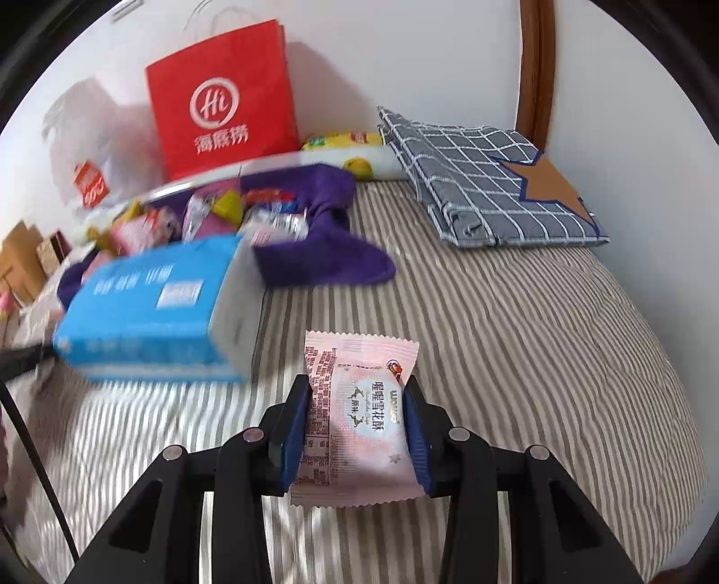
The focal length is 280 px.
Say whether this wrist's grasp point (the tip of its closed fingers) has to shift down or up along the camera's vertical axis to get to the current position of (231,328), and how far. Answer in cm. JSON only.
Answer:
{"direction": "up", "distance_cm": 2.8}

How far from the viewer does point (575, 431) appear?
11.4cm

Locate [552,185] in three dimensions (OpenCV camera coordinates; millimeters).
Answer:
(278, -180, 287)

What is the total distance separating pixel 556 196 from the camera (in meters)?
0.275

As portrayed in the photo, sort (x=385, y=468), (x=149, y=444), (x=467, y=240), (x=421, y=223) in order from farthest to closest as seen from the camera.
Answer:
(x=421, y=223) → (x=467, y=240) → (x=149, y=444) → (x=385, y=468)

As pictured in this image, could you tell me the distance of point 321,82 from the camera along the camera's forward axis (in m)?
0.360

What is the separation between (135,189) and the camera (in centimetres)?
33.2

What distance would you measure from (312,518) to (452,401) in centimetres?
9.4

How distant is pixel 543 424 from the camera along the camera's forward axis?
0.397 feet

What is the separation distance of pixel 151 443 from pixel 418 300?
20.1 centimetres

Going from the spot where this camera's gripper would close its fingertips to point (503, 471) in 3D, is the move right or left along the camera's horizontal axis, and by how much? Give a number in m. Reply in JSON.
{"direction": "right", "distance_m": 0.042}

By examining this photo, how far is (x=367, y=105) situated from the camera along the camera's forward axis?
40.0cm

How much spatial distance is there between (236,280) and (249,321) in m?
0.029

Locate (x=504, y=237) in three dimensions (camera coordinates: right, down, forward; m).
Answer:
(0.135, -0.068, 0.219)

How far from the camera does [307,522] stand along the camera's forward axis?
0.098m

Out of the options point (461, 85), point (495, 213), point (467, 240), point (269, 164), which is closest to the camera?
point (467, 240)

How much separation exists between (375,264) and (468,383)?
0.362ft

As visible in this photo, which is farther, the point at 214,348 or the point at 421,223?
the point at 421,223

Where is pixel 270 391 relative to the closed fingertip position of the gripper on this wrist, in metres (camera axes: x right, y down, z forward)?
(-0.049, 0.008, 0.019)

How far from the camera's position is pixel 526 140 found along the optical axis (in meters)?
0.338

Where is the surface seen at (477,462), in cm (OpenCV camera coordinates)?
(3.4, 4.1, 6.3)

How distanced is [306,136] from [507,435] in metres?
0.530

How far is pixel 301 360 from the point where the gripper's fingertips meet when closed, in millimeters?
47

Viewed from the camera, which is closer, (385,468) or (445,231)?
(385,468)

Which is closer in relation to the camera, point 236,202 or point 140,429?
point 140,429

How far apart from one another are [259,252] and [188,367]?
93 mm

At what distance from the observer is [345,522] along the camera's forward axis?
0.098 metres
